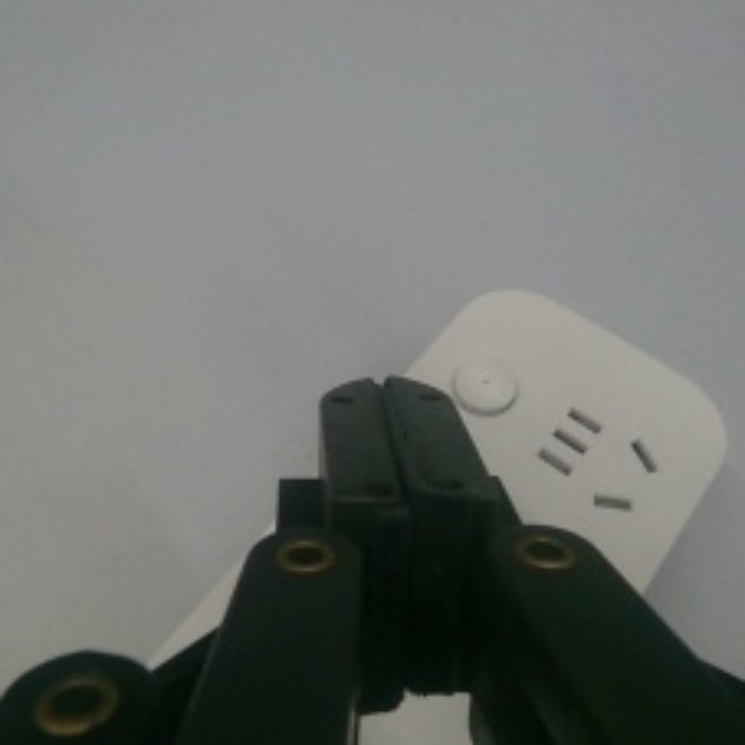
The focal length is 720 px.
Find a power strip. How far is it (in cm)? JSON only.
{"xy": [592, 444], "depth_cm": 15.6}
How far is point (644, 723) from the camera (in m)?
0.050
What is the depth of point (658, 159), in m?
0.242
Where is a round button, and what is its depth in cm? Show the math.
Pixel: (490, 388)
Opposite edges: (462, 365), (506, 409)
Span in pixels = √((506 - 462)² + (409 - 365)²) = 62 px
Real span ≈ 1.4 cm
Distance = focal length · real span / span in pixels = 720 · 1.4 / 62 = 16.3 cm
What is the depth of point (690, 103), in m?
0.254
